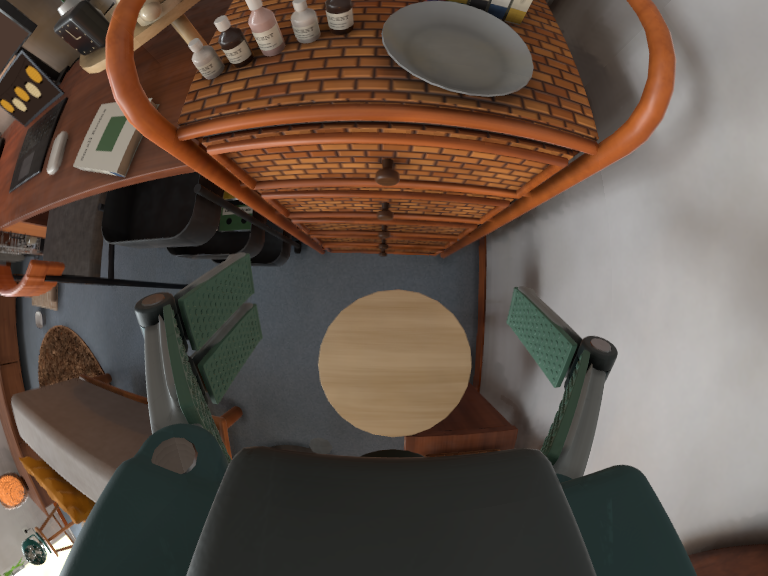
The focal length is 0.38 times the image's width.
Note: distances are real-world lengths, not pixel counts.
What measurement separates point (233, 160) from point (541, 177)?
1.138 ft

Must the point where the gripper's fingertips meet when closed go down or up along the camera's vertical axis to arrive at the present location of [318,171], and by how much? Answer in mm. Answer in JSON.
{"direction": "up", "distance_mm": 148}

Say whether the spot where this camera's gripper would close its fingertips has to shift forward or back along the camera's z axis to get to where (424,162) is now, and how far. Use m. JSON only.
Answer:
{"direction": "forward", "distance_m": 0.116}

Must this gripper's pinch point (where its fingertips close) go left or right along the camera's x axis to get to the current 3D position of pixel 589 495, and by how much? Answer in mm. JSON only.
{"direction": "right", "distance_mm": 35}

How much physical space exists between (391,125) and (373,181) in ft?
0.388

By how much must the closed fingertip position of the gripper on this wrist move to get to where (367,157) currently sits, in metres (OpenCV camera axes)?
(-0.017, -0.146, 0.109)

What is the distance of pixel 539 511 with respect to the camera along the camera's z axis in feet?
0.053

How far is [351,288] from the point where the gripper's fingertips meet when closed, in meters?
0.872

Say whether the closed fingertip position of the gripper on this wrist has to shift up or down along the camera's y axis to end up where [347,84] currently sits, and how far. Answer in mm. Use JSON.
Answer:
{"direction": "up", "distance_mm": 182}

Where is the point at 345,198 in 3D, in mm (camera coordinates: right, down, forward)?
(-59, -136, 425)

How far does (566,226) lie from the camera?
50.2cm

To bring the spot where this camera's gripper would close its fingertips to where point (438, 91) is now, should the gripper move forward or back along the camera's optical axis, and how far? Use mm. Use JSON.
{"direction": "forward", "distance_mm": 29}

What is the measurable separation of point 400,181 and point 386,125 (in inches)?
4.65

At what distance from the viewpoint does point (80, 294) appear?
40.22 inches

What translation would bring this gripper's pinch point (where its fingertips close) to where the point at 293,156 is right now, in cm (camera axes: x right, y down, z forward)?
(-9.6, -14.9, 10.2)

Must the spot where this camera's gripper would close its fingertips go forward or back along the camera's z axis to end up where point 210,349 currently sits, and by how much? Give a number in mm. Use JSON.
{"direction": "back", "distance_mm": 49}

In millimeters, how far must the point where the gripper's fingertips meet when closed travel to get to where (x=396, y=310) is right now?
367

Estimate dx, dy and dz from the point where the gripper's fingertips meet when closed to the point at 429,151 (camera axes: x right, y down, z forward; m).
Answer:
(0.046, -0.145, 0.090)

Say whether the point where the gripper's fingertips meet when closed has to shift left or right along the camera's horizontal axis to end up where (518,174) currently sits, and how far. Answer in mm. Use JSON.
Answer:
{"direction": "right", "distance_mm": 157}

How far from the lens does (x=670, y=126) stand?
20.2 centimetres
